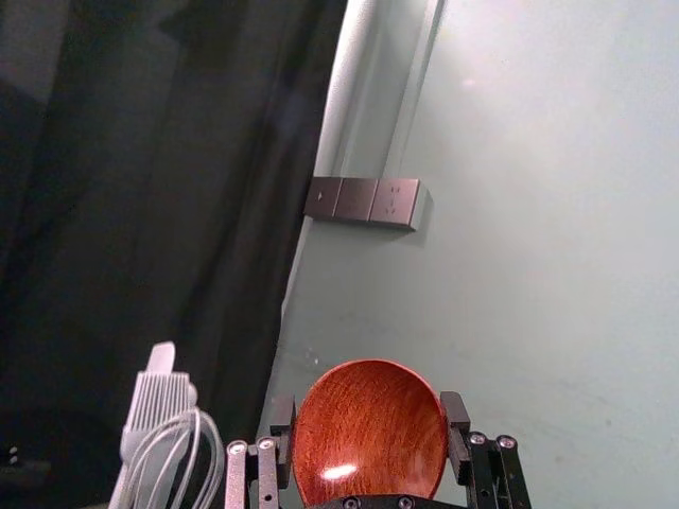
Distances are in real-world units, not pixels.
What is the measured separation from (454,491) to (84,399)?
2.078ft

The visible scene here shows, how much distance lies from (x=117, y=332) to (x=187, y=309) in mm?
125

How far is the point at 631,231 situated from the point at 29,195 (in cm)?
88.1

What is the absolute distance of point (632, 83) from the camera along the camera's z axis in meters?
0.596

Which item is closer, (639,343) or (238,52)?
(639,343)

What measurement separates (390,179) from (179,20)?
0.464 metres

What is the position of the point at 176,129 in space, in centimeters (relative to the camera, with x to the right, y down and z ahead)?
(-29.0, -22.6, 74.5)

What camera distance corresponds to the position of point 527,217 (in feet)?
2.125

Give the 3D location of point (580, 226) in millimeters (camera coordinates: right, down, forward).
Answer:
(351, -42, 601)

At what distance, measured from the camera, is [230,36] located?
77.8 centimetres

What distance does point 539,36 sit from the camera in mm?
690

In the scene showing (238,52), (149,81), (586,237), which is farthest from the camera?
(238,52)

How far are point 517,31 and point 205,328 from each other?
787 millimetres

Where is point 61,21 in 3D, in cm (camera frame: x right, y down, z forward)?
(-42.0, -35.4, 62.6)

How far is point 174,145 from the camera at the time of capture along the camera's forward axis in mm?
747

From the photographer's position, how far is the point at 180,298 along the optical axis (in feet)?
2.588

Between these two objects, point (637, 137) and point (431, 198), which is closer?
point (637, 137)

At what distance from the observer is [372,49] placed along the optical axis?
90.7 cm

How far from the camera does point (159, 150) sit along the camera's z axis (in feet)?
2.409

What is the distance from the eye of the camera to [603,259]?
0.577 metres

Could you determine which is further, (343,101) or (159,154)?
(343,101)

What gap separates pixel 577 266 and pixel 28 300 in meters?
0.836

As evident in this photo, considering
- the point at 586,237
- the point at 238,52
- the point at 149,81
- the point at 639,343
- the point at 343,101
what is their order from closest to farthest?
the point at 639,343 → the point at 586,237 → the point at 149,81 → the point at 238,52 → the point at 343,101
